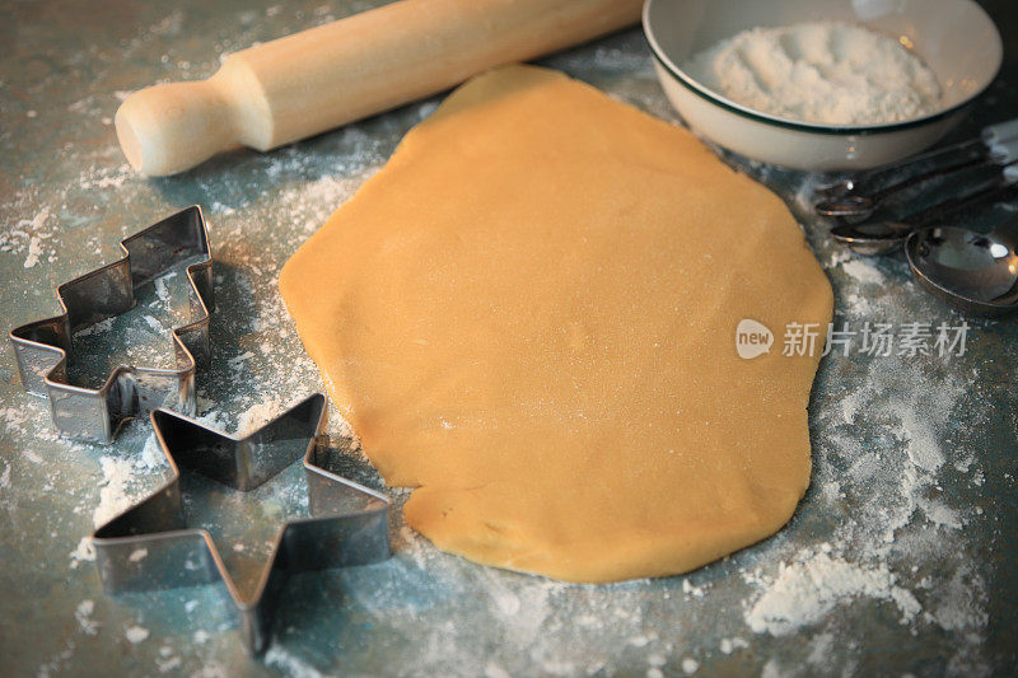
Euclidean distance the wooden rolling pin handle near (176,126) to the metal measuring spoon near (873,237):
258 mm.
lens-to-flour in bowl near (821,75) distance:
556 mm.
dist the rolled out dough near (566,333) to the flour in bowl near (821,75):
160 mm.
